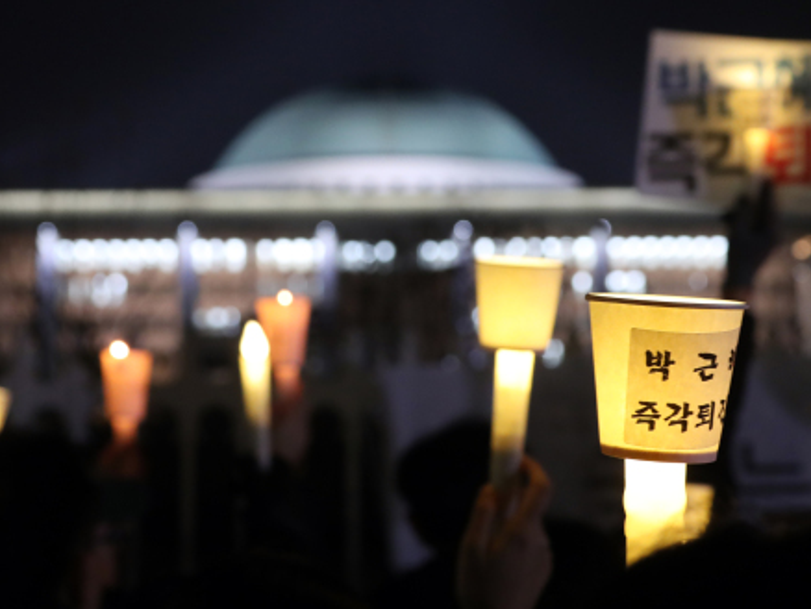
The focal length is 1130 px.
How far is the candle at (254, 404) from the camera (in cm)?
292.4
